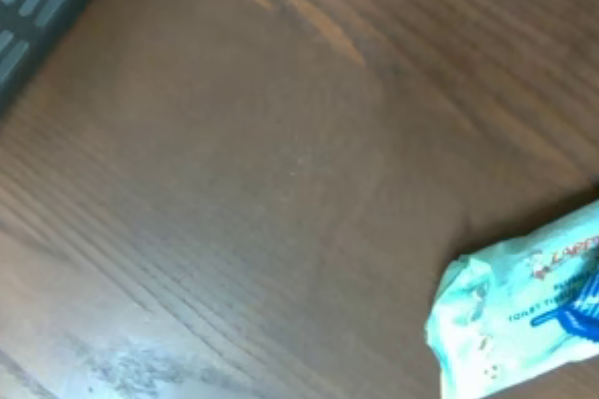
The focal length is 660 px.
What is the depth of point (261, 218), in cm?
37.1
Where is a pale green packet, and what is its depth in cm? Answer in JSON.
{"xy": [498, 343], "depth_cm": 32.6}
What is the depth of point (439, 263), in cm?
36.4
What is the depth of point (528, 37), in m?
0.368
